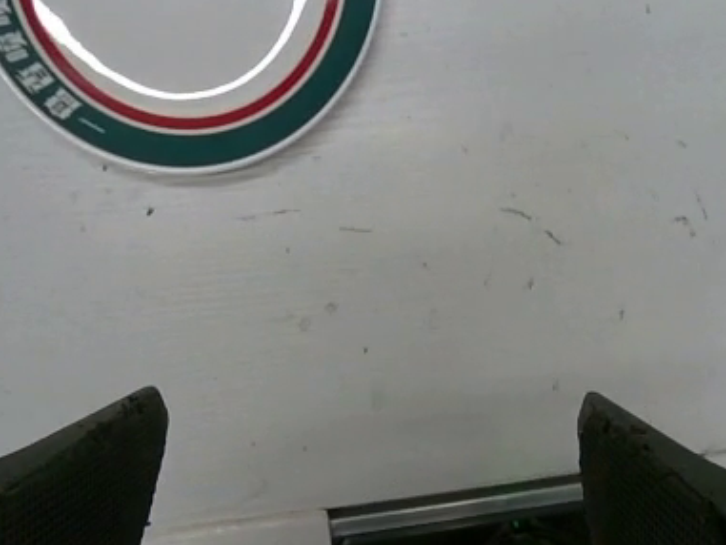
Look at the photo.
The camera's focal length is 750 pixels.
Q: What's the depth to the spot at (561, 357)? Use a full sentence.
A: From the viewpoint of this photo, the spot at (561, 357) is 15.0 inches away.
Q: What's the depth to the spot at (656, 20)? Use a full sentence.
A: From the viewpoint of this photo, the spot at (656, 20) is 14.1 inches away.
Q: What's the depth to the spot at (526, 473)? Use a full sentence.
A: From the viewpoint of this photo, the spot at (526, 473) is 15.3 inches away.
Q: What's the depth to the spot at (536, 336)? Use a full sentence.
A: From the viewpoint of this photo, the spot at (536, 336) is 14.9 inches away.
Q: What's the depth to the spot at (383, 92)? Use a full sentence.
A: From the viewpoint of this photo, the spot at (383, 92) is 14.1 inches away.
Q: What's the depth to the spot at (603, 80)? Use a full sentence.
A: From the viewpoint of this photo, the spot at (603, 80) is 14.2 inches away.
